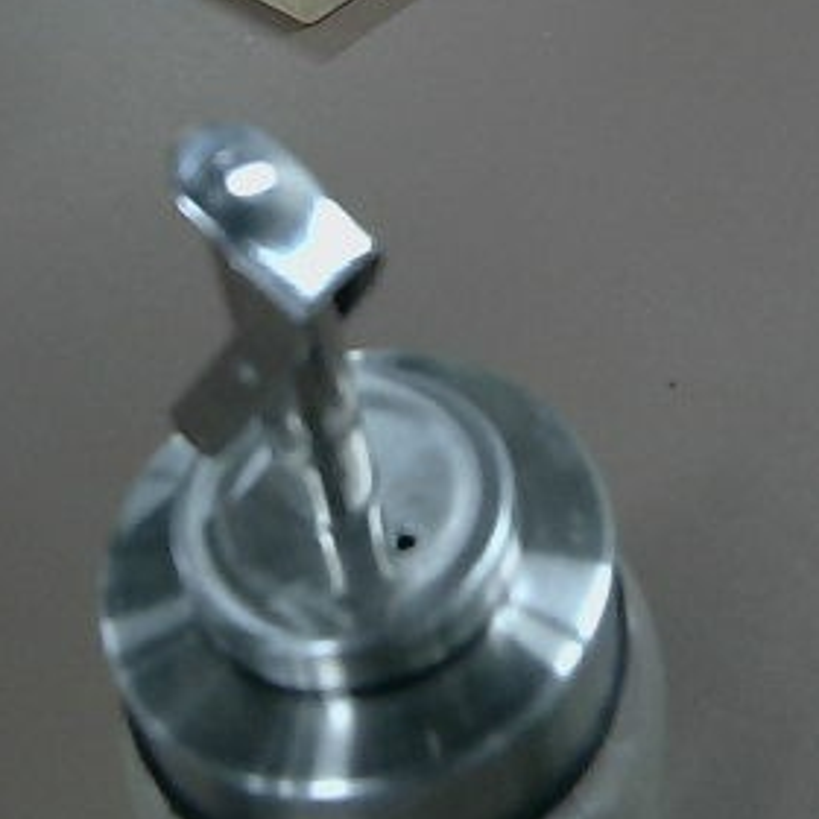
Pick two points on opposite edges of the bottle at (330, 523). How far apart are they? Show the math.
Actual size ≈ 4.9 cm
Edges: (118, 523), (612, 523)
Size in pixels = 612 - 118 = 494 px
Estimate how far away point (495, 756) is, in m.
0.120
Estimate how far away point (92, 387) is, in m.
0.367
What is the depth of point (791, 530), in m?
0.314
